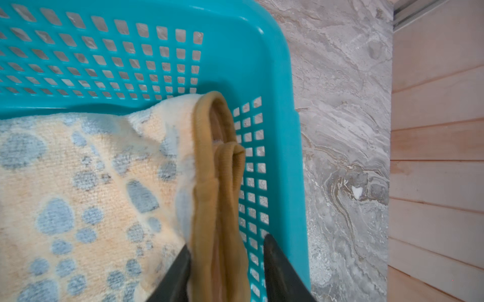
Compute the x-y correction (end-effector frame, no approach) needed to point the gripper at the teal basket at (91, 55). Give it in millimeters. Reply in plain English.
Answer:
Go 89 mm to the left and 88 mm up.
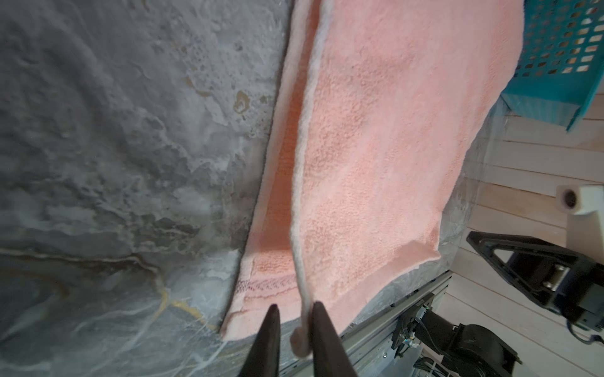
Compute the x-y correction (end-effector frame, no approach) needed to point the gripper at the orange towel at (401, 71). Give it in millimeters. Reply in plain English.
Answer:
Go 69 mm to the right and 93 mm up.
